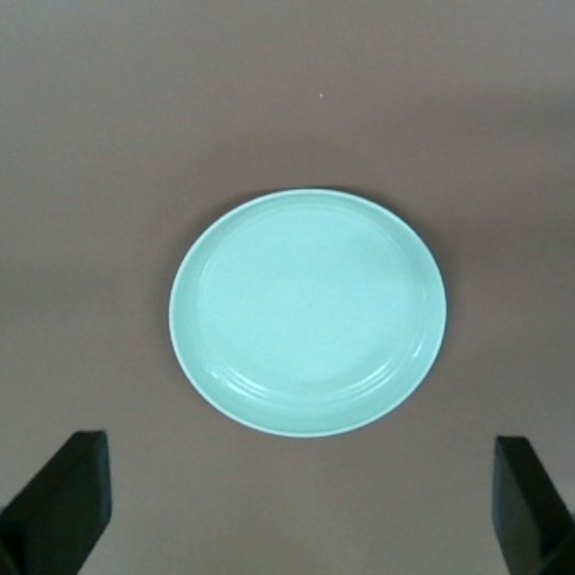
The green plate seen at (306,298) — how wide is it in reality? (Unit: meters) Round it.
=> Around 0.20 m across.
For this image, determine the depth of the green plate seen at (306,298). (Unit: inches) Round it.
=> I'd estimate 19 in.
